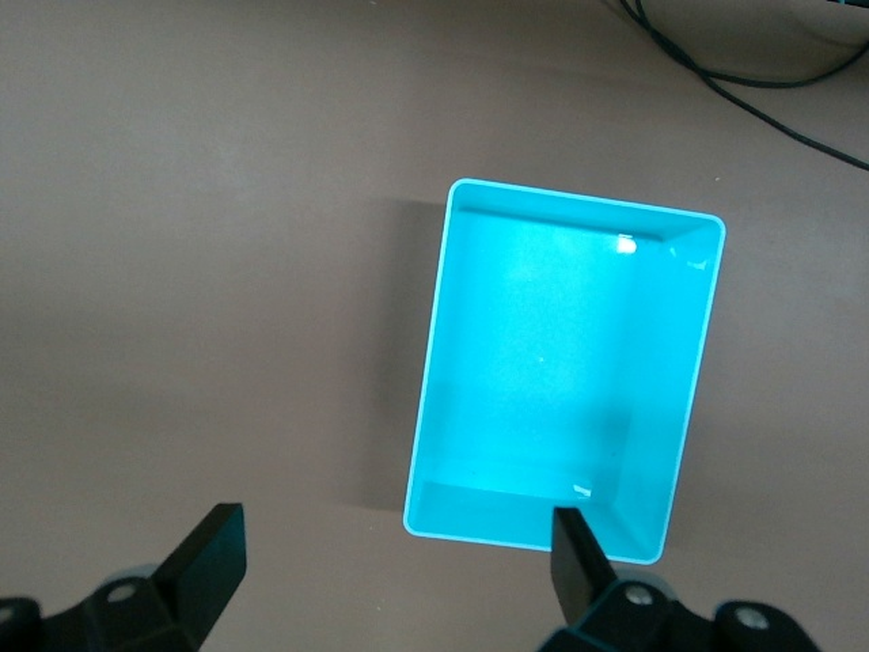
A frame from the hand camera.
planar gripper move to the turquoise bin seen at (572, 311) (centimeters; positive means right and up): [15.7, 3.1]
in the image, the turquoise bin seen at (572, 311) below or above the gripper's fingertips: above
